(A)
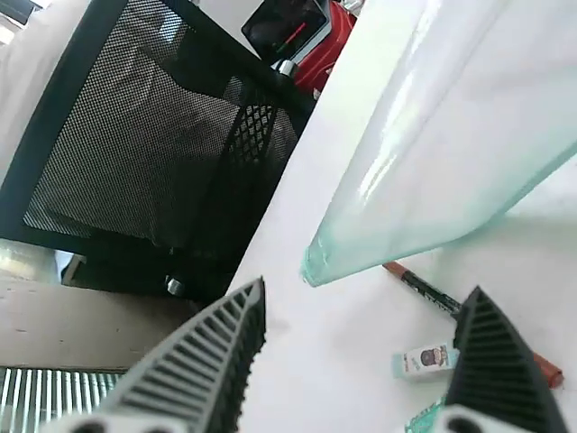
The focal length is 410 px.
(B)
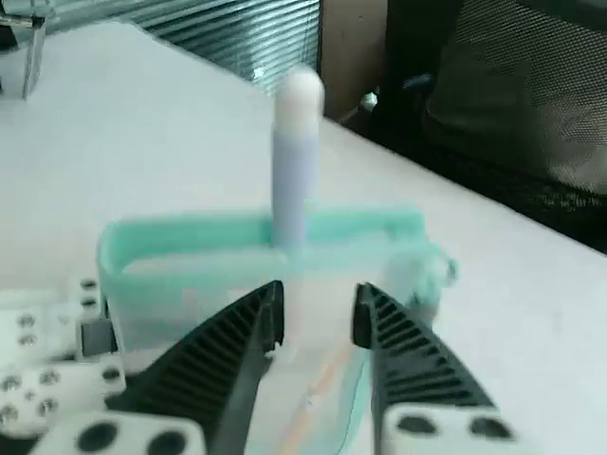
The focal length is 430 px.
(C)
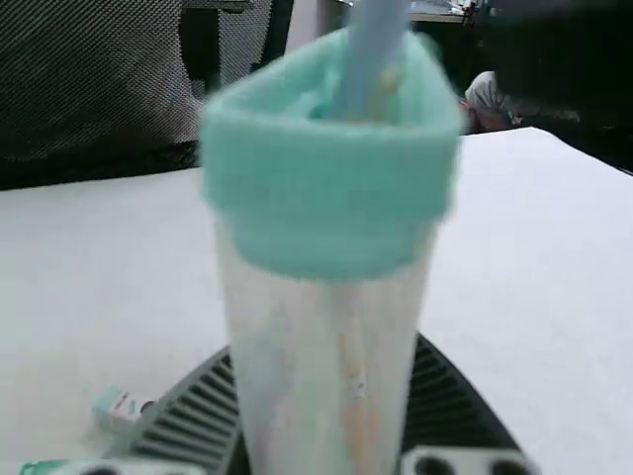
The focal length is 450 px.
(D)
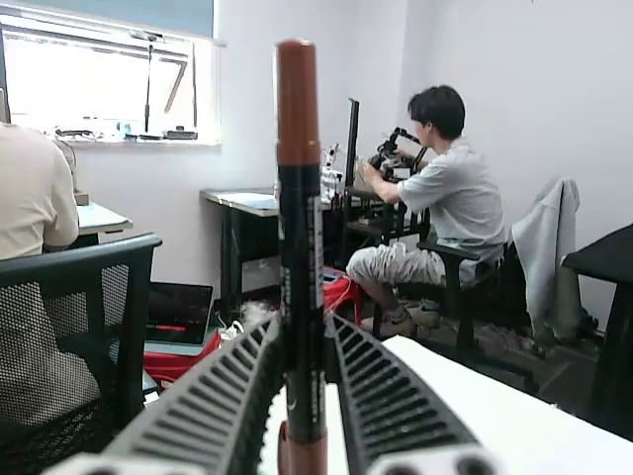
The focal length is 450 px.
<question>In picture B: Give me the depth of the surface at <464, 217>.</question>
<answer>Approximately 48.1 cm.</answer>
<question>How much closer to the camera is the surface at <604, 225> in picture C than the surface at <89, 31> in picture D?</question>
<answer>162.7 cm.</answer>
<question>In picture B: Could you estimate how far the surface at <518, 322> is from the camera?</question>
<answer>Approximately 39.6 cm.</answer>
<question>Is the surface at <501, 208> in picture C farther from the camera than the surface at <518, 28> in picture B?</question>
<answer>No.</answer>
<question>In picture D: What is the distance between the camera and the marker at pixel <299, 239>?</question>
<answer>Approximately 11.3 cm.</answer>
